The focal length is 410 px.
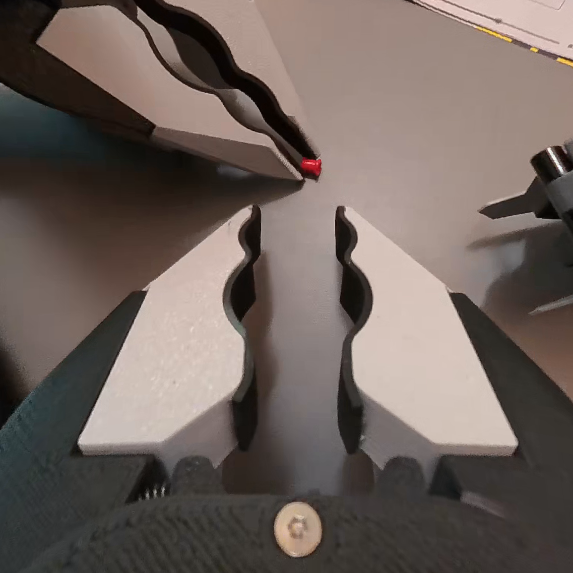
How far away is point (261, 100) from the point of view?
0.514 feet

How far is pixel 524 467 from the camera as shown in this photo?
6.2 cm

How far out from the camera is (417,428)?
0.220 ft

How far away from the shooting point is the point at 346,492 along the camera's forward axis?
5.60 inches

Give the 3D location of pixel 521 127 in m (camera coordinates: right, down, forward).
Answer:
(0.102, -0.070, 0.166)

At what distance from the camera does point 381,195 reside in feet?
0.553

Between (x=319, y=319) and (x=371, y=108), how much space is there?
0.334ft

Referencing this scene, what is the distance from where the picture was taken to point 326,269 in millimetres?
164

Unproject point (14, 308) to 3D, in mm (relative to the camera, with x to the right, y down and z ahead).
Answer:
(-116, 8, 180)

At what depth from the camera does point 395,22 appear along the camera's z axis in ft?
0.628

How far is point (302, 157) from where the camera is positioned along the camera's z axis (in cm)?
17.4

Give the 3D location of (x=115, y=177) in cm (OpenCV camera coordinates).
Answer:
(-8.1, -5.3, 19.1)

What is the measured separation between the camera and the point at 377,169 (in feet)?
0.564
